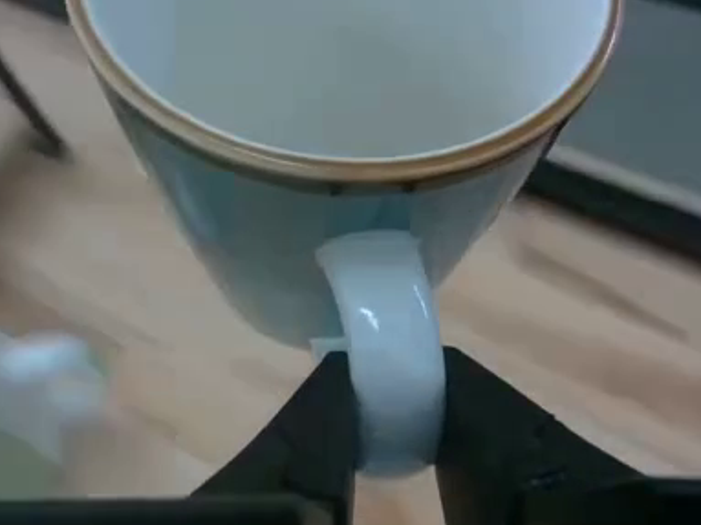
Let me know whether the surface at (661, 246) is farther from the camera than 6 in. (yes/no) Yes
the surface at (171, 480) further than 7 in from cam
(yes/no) Yes
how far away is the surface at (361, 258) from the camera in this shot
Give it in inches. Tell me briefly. Looks like 4.0 in.
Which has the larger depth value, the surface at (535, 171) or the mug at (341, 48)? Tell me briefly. The surface at (535, 171).
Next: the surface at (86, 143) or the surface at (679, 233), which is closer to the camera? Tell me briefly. Going with the surface at (679, 233).
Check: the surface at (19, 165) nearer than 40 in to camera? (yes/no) Yes
